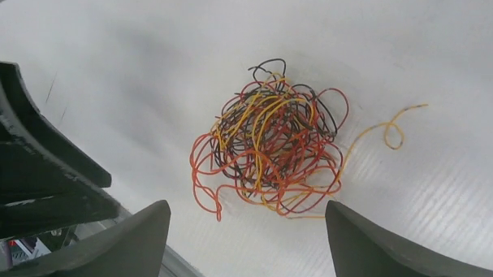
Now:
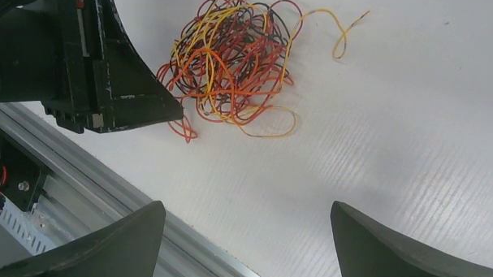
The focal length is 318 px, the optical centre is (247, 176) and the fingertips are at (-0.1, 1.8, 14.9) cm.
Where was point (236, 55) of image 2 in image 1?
[283, 146]
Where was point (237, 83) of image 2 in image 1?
[283, 173]
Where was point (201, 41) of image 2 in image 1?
[246, 125]
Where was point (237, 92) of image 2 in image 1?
[282, 180]
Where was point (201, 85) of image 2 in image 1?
[243, 170]
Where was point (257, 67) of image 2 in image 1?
[303, 154]
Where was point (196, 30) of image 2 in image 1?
[241, 112]
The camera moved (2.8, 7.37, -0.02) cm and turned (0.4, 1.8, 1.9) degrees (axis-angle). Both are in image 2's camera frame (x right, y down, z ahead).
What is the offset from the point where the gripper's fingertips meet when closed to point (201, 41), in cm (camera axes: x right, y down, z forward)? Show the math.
Match in image 1: (246, 125)
Lens distortion: small
With the camera's turn undone = (246, 125) rotated by (-0.4, -1.8, -1.9) degrees = (234, 127)
Parallax in y = 127 - 41 = 86 px
Pixels from centre = 127 - 176 = -49 px
Depth = (focal length * move down - pixels from centre * move ahead) / parallax = (318 * 7.37 - (-49) * (-0.02)) / 86 = (2343.66 - 0.98) / 86 = 2342.68 / 86 = 27.2 cm
Right of the camera: about -4.0 cm
Down from the camera: about -11.7 cm
From the fingertips = (right, down, depth) - fingertips = (-4.0, -11.7, 27.2) - (-0.1, 1.8, 14.9) = (-3.9, -13.5, 12.3) cm
Would the fingertips close on that exact spot? no
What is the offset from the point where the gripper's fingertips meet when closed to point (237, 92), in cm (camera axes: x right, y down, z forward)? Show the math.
Match in image 1: (282, 180)
Lens distortion: small
With the camera's turn undone = (282, 180) rotated by (-0.4, -1.8, -1.9) degrees = (272, 181)
Parallax in y = 181 - 92 = 89 px
Pixels from centre = 181 - 176 = 5 px
Depth = (focal length * move down - pixels from centre * move ahead) / parallax = (318 * 7.37 - 5 * (-0.02)) / 89 = (2343.66 - (-0.1)) / 89 = 2343.76 / 89 = 26.3 cm
Right of the camera = (x - centre x) * depth / focal length = (237 - 247) * 26.3 / 318 = -0.8 cm
Down from the camera = (y - centre y) * depth / focal length = (92 - 176) * 26.3 / 318 = -6.9 cm
From the fingertips = (right, down, depth) - fingertips = (-0.8, -6.9, 26.3) - (-0.1, 1.8, 14.9) = (-0.7, -8.7, 11.4) cm
Would the fingertips close on that exact spot? no
